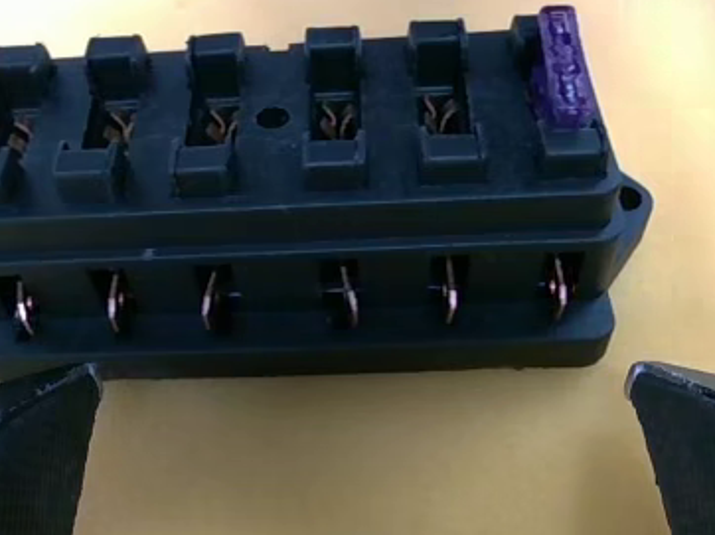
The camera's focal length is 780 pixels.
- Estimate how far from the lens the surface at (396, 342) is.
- 11.3 centimetres
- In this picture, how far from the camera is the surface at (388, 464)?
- 11.0 centimetres
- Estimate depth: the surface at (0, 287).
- 11.1 centimetres
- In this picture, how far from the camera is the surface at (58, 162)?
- 10.2 centimetres
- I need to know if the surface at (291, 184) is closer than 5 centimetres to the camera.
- no
